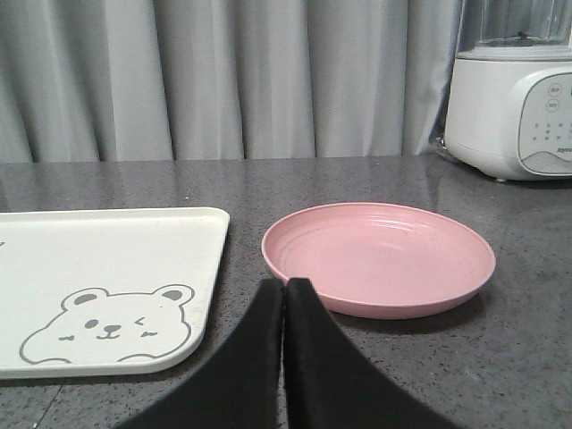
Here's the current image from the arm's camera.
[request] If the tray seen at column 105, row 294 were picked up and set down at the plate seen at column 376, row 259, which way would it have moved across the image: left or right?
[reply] Right.
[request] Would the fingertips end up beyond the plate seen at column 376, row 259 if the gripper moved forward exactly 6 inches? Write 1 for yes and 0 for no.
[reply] 0
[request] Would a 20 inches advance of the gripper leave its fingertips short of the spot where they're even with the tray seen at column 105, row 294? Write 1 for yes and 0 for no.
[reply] 0
